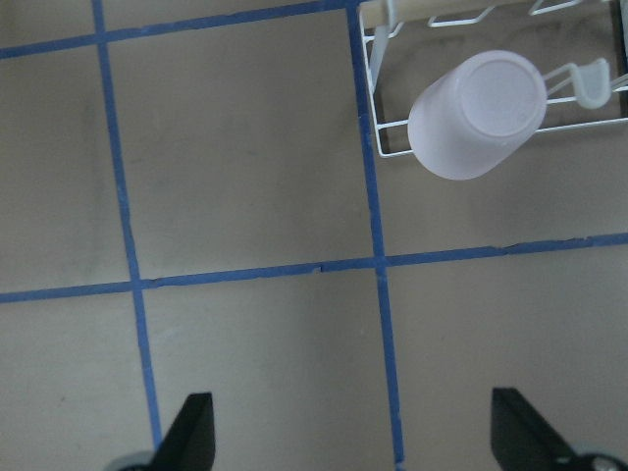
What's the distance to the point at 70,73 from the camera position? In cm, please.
43.4 centimeters
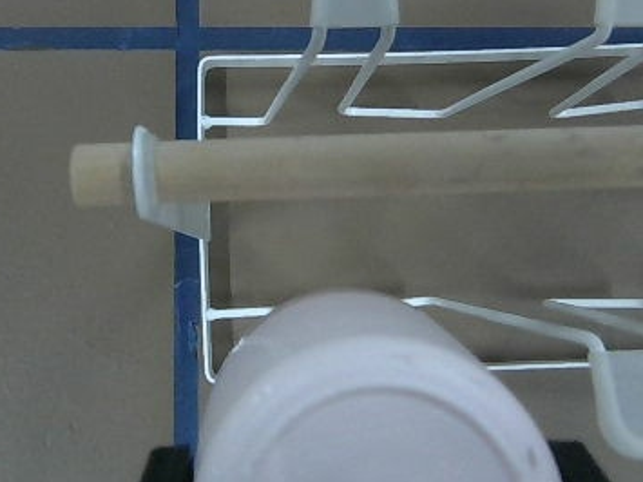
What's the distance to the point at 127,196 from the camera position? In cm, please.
17.4 centimeters
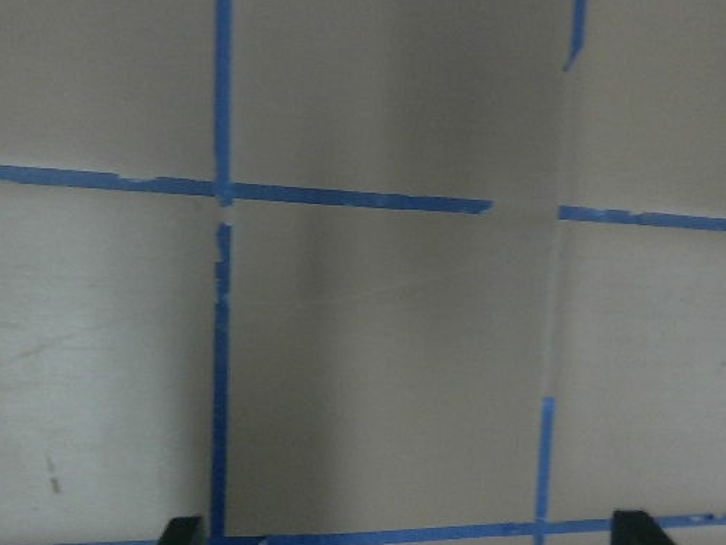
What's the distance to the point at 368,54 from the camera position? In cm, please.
43.9 centimeters
